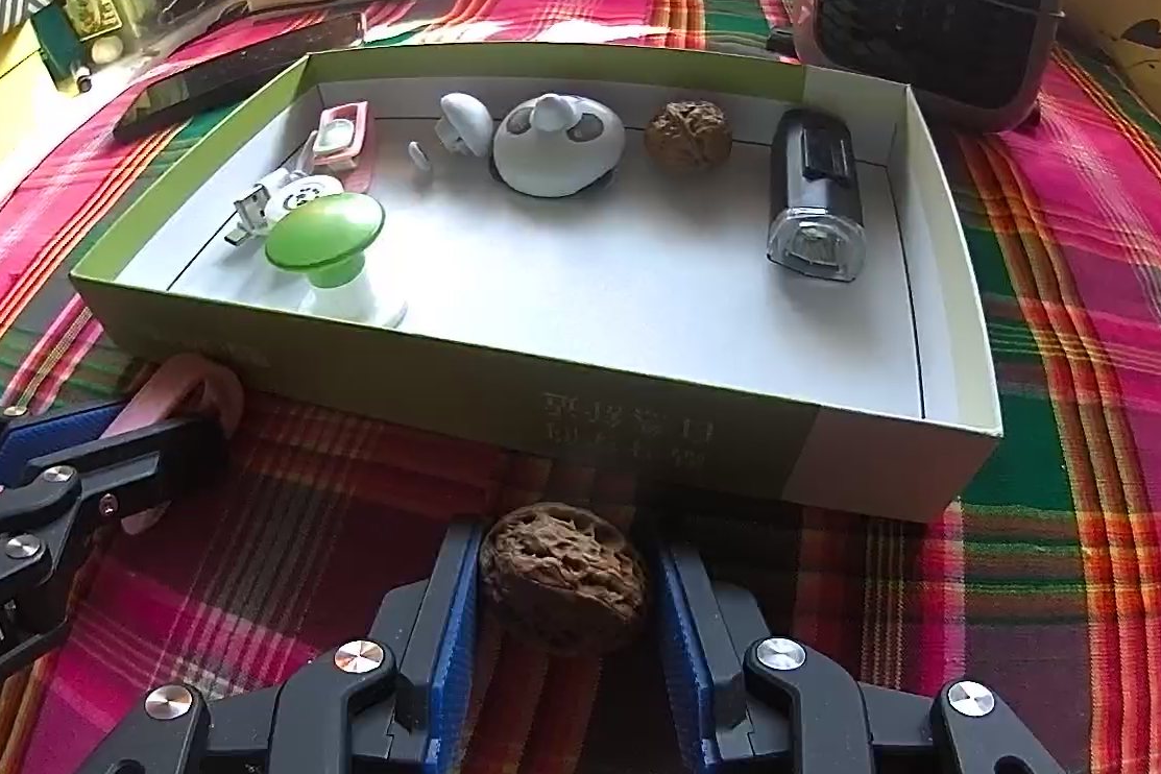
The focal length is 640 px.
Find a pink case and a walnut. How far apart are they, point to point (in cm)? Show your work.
Pink case: pixel (180, 393), depth ≈ 13.8 cm
Walnut: pixel (561, 576), depth ≈ 9.7 cm
Gap in the image plane ≈ 9.7 cm
Depth gap = 13.8 - 9.7 = 4.1 cm
Straight-line distance = sqrt(gap in the image plane^2 + depth gap^2) = sqrt(9.7^2 + 4.1^2) = 10.5 cm
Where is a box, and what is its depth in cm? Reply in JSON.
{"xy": [671, 404], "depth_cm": 11.4}
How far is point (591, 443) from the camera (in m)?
0.132
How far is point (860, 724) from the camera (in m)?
0.063
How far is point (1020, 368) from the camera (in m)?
0.148
